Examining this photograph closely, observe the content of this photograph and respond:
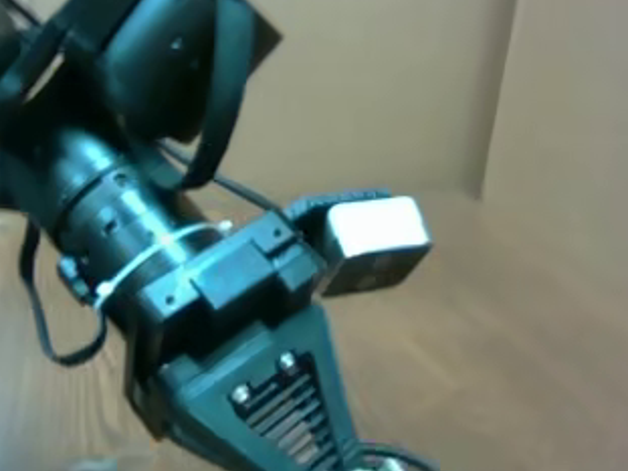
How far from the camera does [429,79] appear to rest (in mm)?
961

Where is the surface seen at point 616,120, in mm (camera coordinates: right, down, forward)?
(322, -122, 751)

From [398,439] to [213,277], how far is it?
339 millimetres

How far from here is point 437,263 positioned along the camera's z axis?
0.797 metres

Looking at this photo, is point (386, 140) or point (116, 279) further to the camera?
point (386, 140)

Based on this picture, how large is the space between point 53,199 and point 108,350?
15.06 inches

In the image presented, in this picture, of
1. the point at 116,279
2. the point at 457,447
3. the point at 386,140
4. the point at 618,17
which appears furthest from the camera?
the point at 386,140

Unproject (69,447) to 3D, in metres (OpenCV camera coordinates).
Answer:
(-0.183, 0.159, 0.465)

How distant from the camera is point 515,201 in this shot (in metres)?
0.931

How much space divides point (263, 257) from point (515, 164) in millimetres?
774

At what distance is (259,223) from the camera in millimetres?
221

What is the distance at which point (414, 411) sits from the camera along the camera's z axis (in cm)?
53.3

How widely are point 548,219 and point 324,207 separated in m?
0.667

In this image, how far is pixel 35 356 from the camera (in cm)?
57.3

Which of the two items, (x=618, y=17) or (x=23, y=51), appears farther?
(x=618, y=17)

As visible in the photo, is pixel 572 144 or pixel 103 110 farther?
pixel 572 144

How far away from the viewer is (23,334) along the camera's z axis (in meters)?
0.609

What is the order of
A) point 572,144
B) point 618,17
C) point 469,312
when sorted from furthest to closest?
point 572,144
point 618,17
point 469,312

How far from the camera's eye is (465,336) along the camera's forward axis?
25.41 inches

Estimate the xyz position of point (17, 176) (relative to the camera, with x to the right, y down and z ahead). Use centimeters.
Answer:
(-11.6, -2.3, 24.8)

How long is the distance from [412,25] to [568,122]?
0.798 feet

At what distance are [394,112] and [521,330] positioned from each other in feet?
1.381

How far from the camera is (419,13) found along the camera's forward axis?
0.913 m
